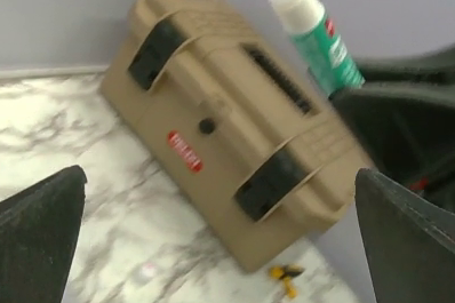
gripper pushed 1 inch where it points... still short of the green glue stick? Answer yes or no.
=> yes
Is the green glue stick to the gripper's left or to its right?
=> Looks like right.
